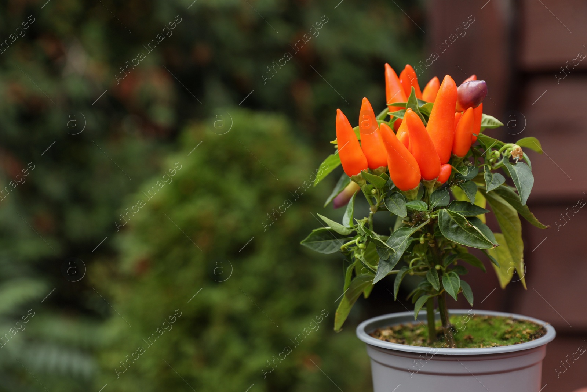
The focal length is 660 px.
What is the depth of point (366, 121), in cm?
37.6
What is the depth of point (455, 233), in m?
0.361
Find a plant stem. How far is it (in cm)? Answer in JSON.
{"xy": [445, 320], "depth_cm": 39.8}
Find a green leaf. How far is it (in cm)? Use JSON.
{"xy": [509, 231], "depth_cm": 40.5}
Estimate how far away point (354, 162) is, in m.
0.375
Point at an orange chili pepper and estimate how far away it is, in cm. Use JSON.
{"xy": [444, 119], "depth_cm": 36.7}
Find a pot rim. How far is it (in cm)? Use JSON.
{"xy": [451, 351], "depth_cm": 36.3}
